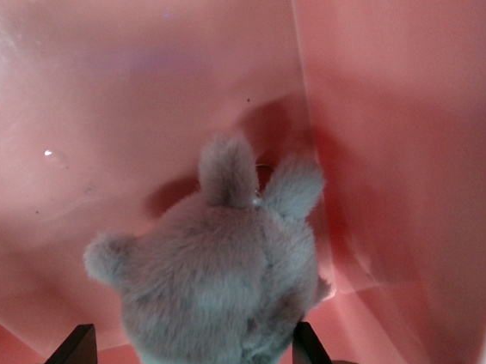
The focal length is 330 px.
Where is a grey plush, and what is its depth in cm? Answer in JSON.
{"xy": [214, 283], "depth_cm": 11.6}
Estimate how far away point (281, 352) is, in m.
0.13
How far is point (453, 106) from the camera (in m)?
0.07
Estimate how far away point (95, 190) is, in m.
0.16
